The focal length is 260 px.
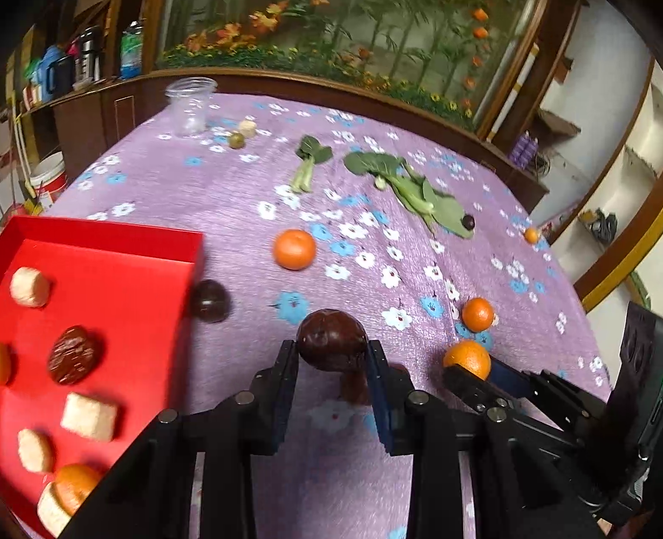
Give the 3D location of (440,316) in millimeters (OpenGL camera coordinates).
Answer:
(96, -41, -215)

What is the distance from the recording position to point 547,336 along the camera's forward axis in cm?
25.1

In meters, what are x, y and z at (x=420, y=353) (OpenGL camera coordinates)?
(0.070, -0.065, -0.189)

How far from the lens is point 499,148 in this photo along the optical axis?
1.25 m

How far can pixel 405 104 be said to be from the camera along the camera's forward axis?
1.06 m

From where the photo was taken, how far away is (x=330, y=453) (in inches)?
5.01

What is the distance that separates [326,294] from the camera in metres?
0.20

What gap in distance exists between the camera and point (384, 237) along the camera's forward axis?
0.27m

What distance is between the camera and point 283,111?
460mm

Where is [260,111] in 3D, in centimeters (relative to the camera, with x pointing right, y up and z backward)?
(-14.1, 31.5, -43.9)

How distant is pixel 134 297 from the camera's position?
14.7 centimetres

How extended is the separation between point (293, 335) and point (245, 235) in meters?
0.10

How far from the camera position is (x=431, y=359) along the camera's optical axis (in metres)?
0.19

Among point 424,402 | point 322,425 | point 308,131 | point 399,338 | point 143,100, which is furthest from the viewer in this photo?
point 143,100

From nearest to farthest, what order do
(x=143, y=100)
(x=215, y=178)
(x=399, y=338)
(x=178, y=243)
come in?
(x=178, y=243)
(x=399, y=338)
(x=215, y=178)
(x=143, y=100)

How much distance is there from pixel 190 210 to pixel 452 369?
25.7 centimetres

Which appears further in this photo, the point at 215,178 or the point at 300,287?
the point at 215,178

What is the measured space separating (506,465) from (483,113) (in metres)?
1.61

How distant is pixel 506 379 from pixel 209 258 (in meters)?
0.25

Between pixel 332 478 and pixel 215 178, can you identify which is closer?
pixel 332 478

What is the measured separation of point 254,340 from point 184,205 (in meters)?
0.16

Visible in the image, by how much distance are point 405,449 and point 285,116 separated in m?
0.54

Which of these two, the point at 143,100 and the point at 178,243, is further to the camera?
the point at 143,100
